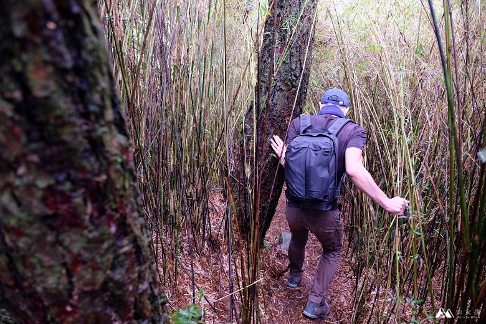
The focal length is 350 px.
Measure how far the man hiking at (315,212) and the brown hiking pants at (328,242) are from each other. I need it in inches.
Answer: approximately 9.9 inches
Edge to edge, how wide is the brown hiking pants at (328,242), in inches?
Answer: approximately 14.0 inches
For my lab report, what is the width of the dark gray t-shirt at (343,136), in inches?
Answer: approximately 18.1 inches
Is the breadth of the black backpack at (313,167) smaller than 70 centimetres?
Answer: yes
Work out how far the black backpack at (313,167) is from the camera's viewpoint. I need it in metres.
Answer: approximately 2.016 metres
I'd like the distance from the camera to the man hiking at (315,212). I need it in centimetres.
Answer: approximately 219.7 centimetres
